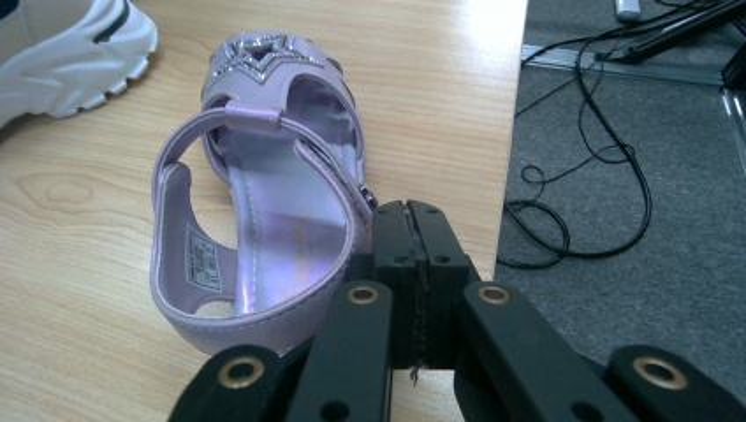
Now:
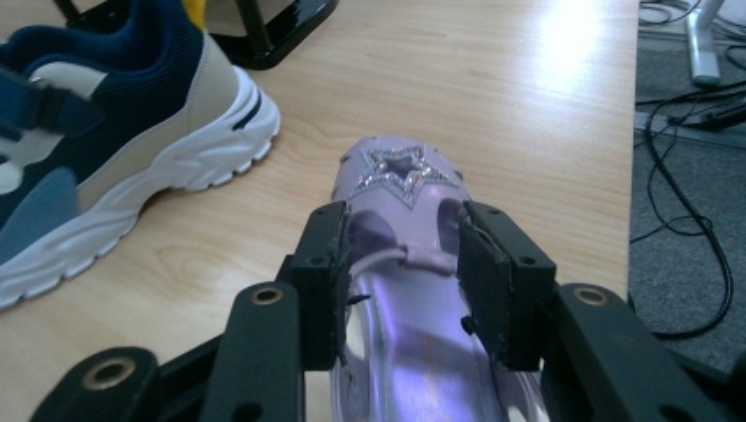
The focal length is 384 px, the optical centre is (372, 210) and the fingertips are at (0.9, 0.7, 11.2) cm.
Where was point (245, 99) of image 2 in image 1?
[106, 6]
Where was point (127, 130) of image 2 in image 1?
out of view
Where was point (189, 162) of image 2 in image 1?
[44, 80]
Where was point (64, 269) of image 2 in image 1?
out of view
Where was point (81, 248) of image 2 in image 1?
out of view
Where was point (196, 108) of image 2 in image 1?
[35, 11]
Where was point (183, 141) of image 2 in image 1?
[30, 53]
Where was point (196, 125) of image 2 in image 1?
[42, 34]
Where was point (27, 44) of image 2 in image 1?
out of view
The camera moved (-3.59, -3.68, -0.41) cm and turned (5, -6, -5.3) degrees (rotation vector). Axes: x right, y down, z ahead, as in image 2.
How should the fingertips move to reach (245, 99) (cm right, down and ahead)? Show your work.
Match in image 1: (106, 6)
Lens distortion: small
With the camera's turn undone = (106, 6) rotated by (-5, 6, 5.3) degrees = (187, 38)
Disparity in y = 38 − 99 = -61 px
Pixels from centre = 38 − 210 = -172 px
Depth = (focal length × move down − pixels from centre × move ahead) ÷ disparity = (384 × (-3.68) − (-172) × (-0.41)) ÷ (-61) = (-1413.12 − 70.52) ÷ (-61) = -1483.64 ÷ (-61) = 24.3 cm
Right of the camera = (x − centre x) × depth ÷ focal length = (245 − 372) × 24.3 ÷ 384 = -8.0 cm
Down from the camera = (y − centre y) × depth ÷ focal length = (99 − 210) × 24.3 ÷ 384 = -7.0 cm
Offset = (right, down, depth) − fingertips = (-8.0, -7.0, 24.3) − (0.9, 0.7, 11.2) = (-8.9, -7.7, 13.1) cm
If I closed now, would that point be between the fingertips? no
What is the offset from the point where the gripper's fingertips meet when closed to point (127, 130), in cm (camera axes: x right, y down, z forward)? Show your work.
Match in image 1: out of view, so can't triangulate
Depth by eye ≈ 19.6 cm
Right of the camera = (x − centre x) × depth ÷ focal length = (127 − 372) × 19.6 ÷ 384 = -12.5 cm
Down from the camera = (y − centre y) × depth ÷ focal length = (130 − 210) × 19.6 ÷ 384 = -4.1 cm
Offset = (right, down, depth) − fingertips = (-12.5, -4.1, 19.6) − (0.9, 0.7, 11.2) = (-13.4, -4.8, 8.4) cm
If I closed now, would that point be between the fingertips? no
